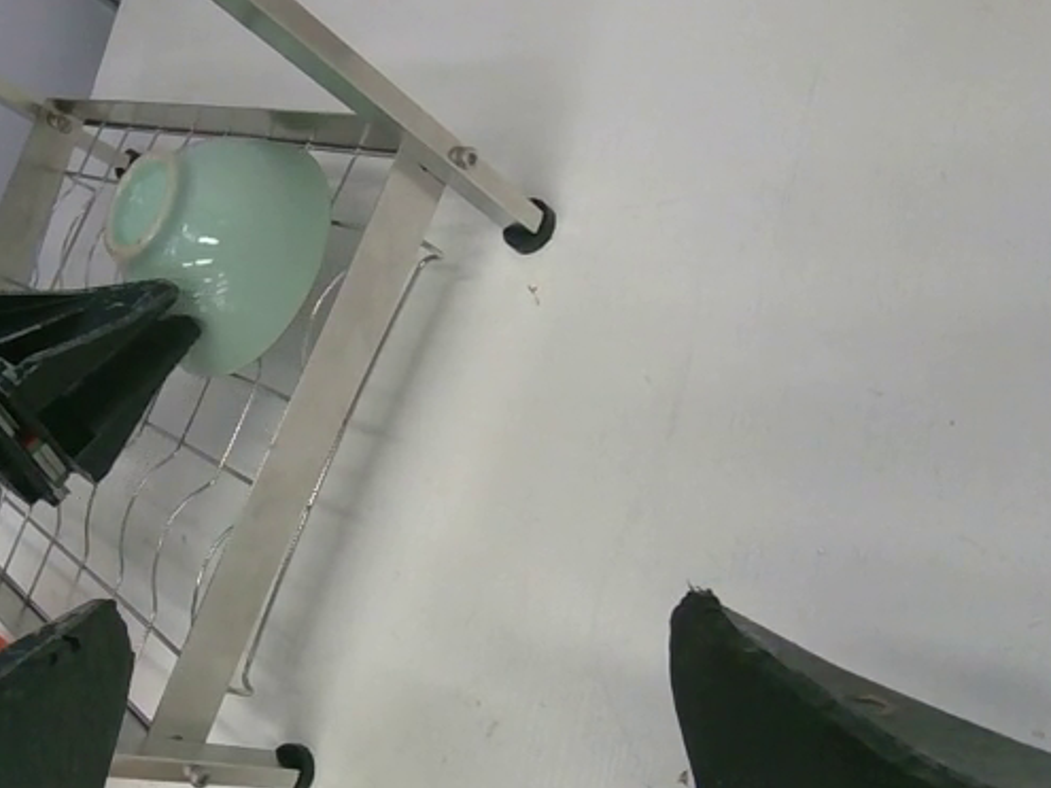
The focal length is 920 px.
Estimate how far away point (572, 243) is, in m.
0.39
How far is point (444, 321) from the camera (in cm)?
42.5
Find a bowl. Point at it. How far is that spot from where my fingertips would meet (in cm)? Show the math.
Where the fingertips would meet: at (388, 604), depth ≈ 14.9 cm
Bowl: at (219, 211), depth ≈ 36.2 cm
Ahead = object depth − fingertip depth = 36.2 − 14.9 = 21.3 cm
Right of the fingertips ≈ -6.8 cm
Down from the fingertips ≈ -13.0 cm
Total distance = √(ahead² + right² + down²) = √(21.3² + (-6.8)² + (-13.0)²) = 25.9 cm
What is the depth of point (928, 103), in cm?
30.8
